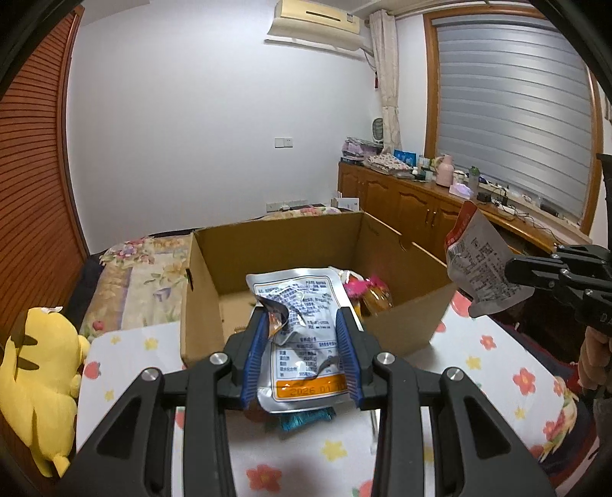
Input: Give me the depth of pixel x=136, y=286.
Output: 74.5 centimeters
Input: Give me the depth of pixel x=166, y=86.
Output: 123.6 centimeters
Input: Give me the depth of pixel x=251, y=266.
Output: 38.5 centimeters
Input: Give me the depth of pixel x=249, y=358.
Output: 7.7 centimeters
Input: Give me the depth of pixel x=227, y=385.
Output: 6.6 centimeters
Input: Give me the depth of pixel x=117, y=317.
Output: 55.4 centimeters
